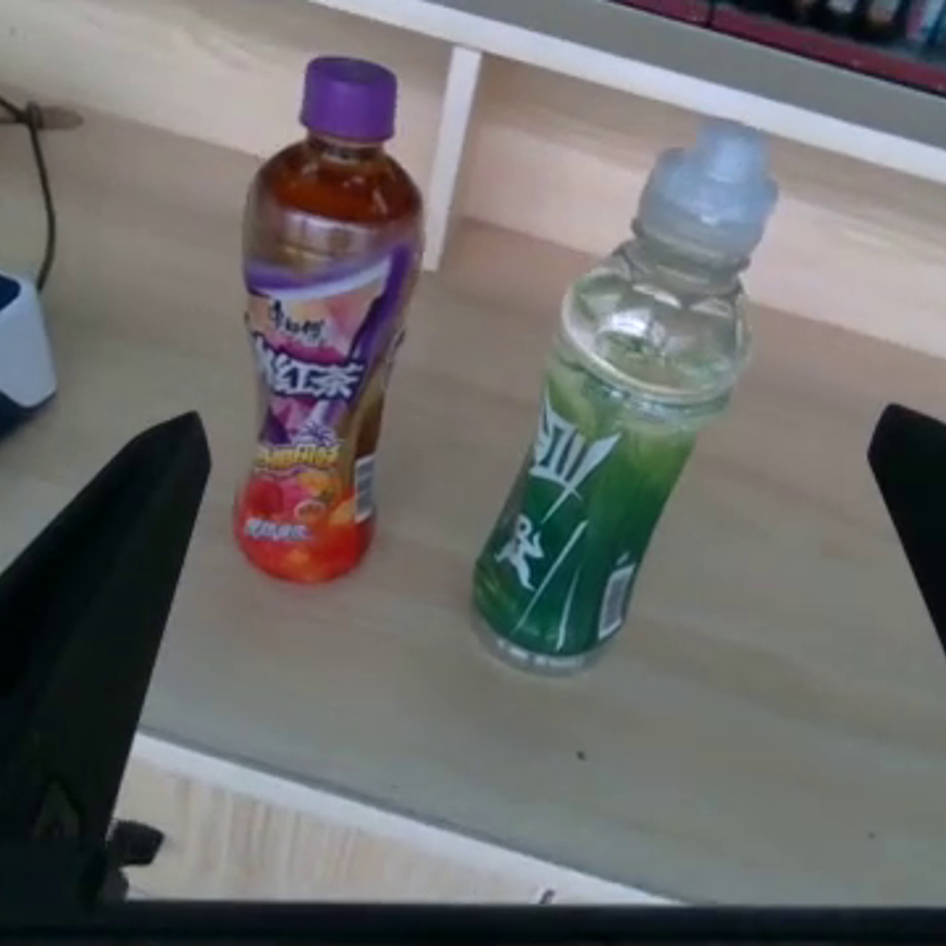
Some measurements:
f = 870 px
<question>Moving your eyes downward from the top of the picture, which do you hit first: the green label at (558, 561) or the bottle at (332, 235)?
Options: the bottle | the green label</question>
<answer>the bottle</answer>
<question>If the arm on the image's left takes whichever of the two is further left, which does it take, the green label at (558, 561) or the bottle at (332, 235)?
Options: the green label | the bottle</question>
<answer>the bottle</answer>
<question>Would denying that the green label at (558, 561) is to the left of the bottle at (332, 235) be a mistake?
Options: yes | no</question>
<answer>no</answer>
